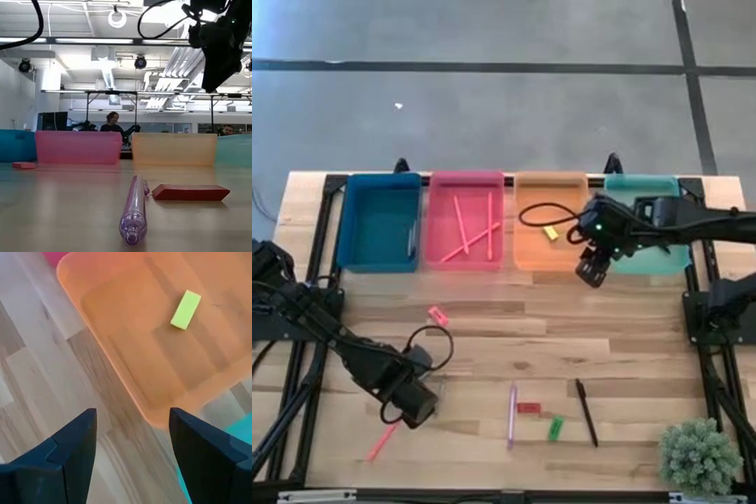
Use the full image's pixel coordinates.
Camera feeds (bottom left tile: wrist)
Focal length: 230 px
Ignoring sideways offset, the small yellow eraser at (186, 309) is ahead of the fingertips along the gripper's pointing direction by 18.3 centimeters.
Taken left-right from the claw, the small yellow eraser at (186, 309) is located 7.3 centimeters right.
